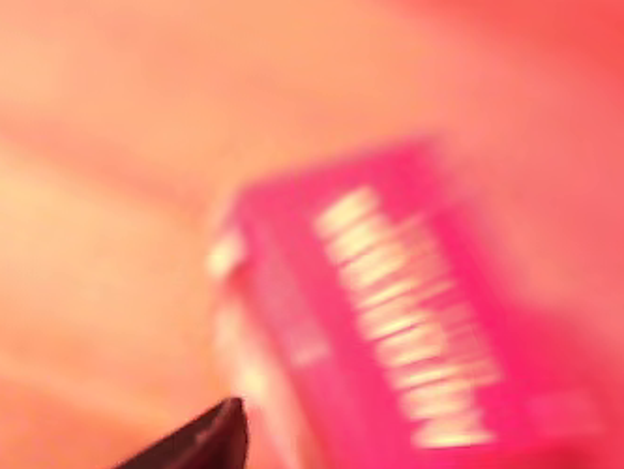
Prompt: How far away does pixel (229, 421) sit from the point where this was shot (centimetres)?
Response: 12.2 cm

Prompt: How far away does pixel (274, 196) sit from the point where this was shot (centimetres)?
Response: 13.3 cm

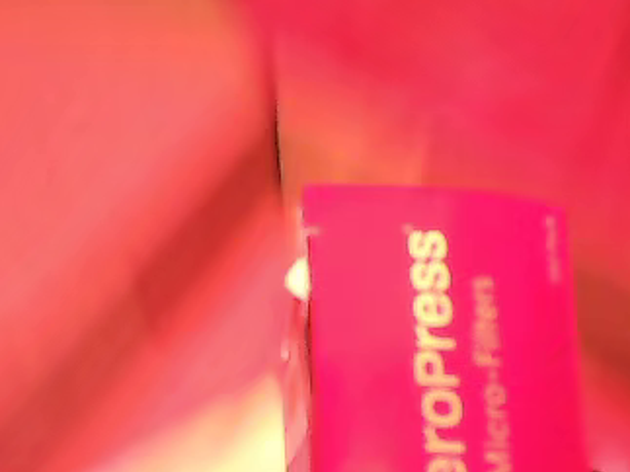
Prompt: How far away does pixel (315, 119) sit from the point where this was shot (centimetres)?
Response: 24.2 cm

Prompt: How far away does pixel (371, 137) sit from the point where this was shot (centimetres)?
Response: 23.7 cm

